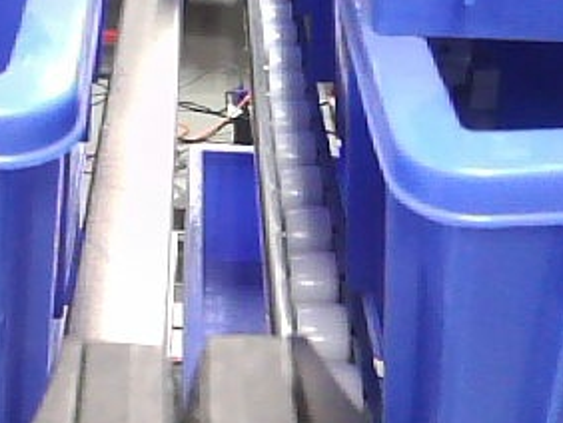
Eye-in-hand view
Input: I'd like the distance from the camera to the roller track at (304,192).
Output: 56.4 centimeters
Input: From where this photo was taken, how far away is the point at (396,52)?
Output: 28.8 centimeters
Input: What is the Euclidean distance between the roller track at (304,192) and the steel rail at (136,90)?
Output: 11.2 centimeters
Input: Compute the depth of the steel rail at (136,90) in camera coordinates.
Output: 53.0 centimeters
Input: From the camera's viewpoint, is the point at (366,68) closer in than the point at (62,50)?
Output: No
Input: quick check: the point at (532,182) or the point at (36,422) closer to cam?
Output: The point at (36,422)
